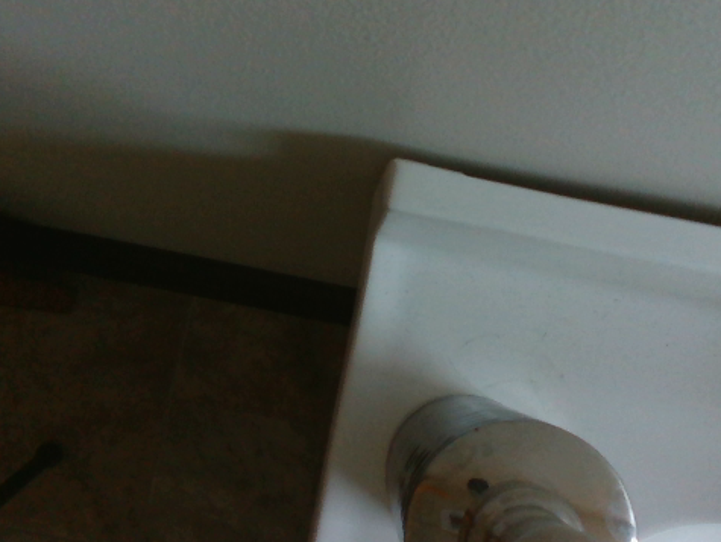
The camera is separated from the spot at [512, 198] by 340 mm.
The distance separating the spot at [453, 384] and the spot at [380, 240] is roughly 66 mm.
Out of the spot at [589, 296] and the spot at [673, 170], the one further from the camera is the spot at [589, 296].
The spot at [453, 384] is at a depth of 377 mm.
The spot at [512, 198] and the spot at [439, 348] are 73 mm apart.
